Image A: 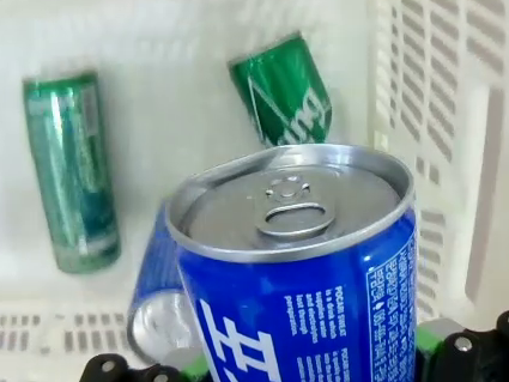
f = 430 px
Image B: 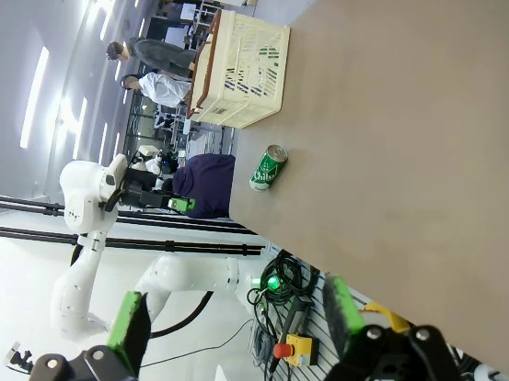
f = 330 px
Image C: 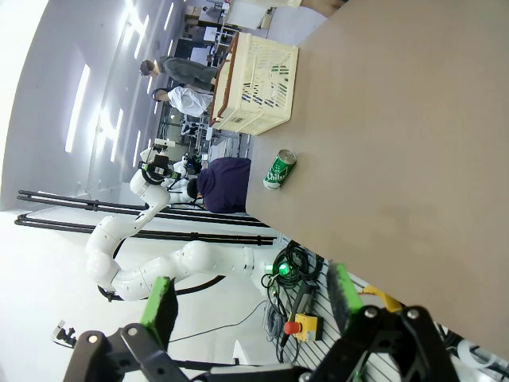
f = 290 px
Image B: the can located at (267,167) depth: 31.1 inches
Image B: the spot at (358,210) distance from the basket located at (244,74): 19.0 inches
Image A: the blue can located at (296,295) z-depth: 3.2 inches
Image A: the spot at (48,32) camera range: 10.7 inches
